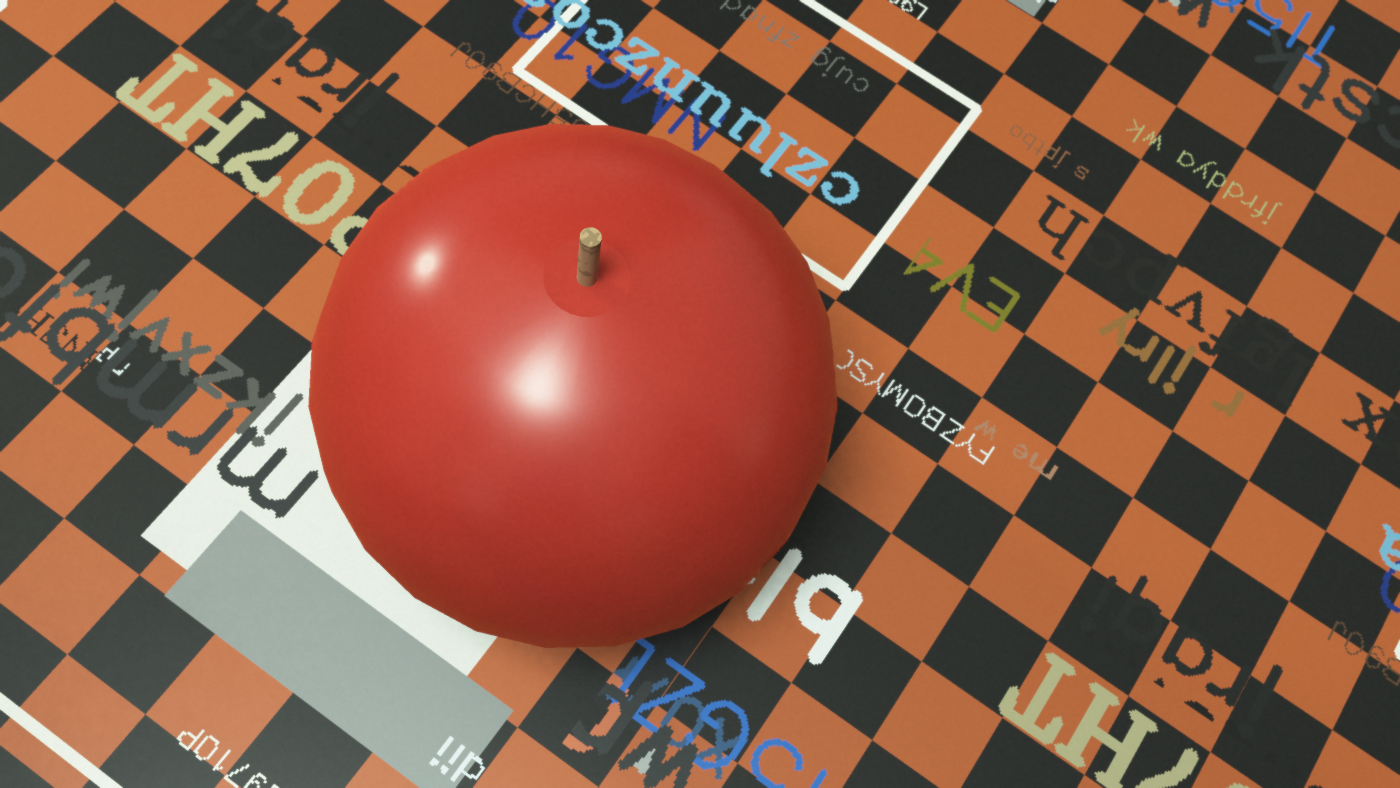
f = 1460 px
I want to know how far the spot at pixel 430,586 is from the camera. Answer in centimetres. 18.8 centimeters
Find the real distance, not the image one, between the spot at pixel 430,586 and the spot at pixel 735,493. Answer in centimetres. 4.2 centimeters
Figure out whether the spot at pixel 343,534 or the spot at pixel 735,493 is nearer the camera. the spot at pixel 735,493
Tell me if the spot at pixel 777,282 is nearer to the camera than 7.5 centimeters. no
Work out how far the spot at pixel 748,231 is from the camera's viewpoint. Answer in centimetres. 18.8 centimeters
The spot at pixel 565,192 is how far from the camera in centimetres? 18.2 centimeters
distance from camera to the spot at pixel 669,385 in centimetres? 17.4 centimeters
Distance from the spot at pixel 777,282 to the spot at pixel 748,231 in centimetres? 0.8 centimeters
